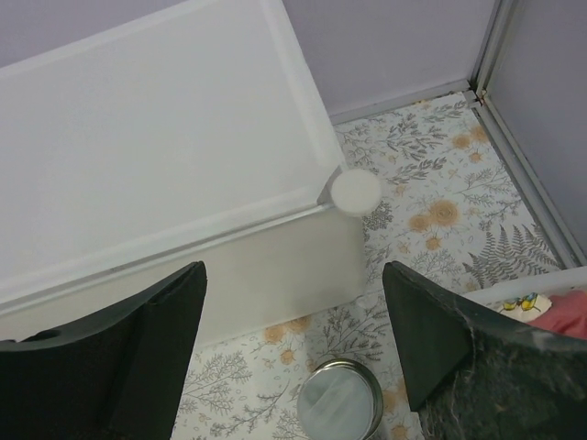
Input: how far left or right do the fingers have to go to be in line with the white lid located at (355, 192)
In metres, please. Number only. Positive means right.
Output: 0.043
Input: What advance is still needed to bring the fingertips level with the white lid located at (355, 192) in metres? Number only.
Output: 0.104
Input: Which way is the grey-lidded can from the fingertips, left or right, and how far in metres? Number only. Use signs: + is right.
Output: 0.041
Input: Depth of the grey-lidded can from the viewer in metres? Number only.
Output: 0.321
